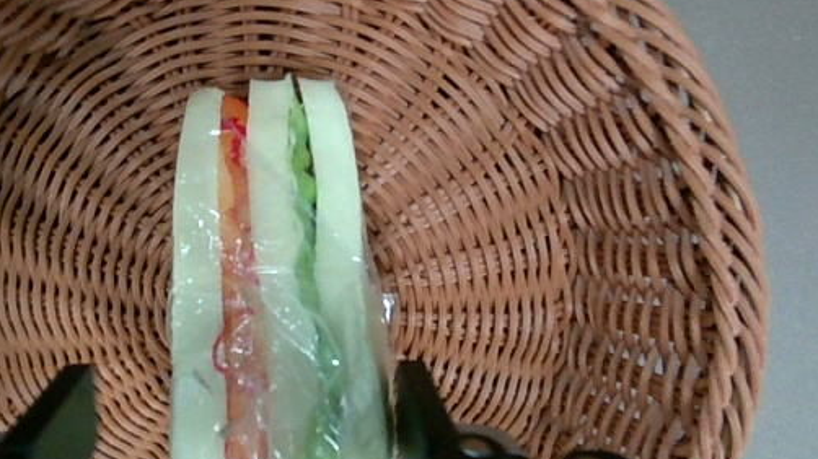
> Would the gripper still be short of the basket at (541, 106) after advancing 0.9 inches in the direction it points?
Yes.
> lateral/vertical alignment correction for the sandwich at (272, 318)
(in inches)
Left 0.1 inches, up 0.9 inches.
> Is the gripper more to the left than the basket at (541, 106) is?
Yes.
